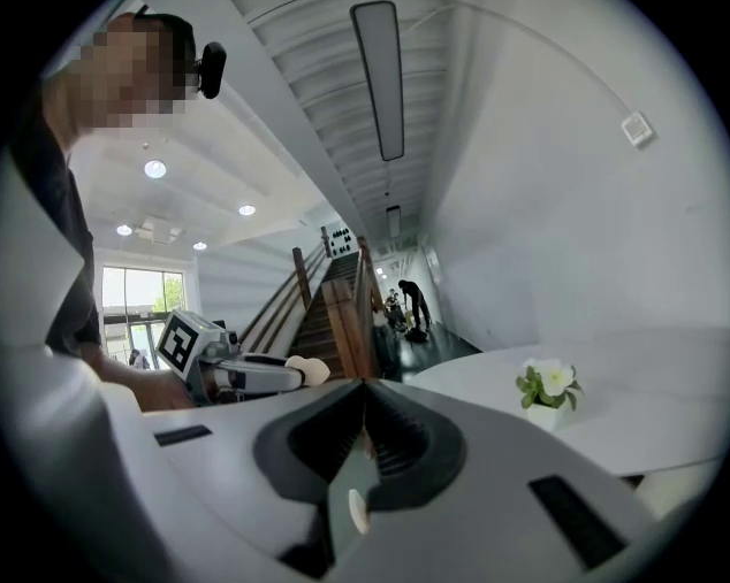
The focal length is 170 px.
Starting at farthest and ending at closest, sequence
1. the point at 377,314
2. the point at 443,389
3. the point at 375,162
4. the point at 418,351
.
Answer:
the point at 418,351 > the point at 377,314 > the point at 375,162 > the point at 443,389

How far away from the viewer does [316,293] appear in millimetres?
3822

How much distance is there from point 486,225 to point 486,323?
1.097 m

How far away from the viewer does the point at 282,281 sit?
9.536ft

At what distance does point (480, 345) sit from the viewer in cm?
196.2

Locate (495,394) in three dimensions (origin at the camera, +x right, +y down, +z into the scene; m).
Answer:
(0.377, 0.300, 0.381)

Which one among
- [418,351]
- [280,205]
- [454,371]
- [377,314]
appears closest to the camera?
[454,371]

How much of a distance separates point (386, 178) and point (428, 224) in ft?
4.132

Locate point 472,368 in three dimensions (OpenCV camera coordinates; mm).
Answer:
(417, 300, 572)

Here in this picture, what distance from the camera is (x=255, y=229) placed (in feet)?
17.008

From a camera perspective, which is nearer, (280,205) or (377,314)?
(377,314)

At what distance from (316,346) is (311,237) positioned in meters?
3.513

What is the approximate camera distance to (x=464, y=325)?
247.2 cm

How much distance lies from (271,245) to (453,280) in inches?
123.91

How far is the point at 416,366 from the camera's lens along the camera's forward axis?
2.452 m

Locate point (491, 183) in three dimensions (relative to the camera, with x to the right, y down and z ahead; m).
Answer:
(0.915, -0.796, 0.972)

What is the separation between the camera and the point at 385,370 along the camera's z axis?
2.346m

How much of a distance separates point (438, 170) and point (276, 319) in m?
2.992

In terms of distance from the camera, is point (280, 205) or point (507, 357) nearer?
point (507, 357)

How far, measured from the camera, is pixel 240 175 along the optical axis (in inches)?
143.32

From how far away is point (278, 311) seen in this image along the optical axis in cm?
246.1

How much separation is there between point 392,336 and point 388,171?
2311 millimetres

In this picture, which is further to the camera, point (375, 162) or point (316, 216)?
point (316, 216)
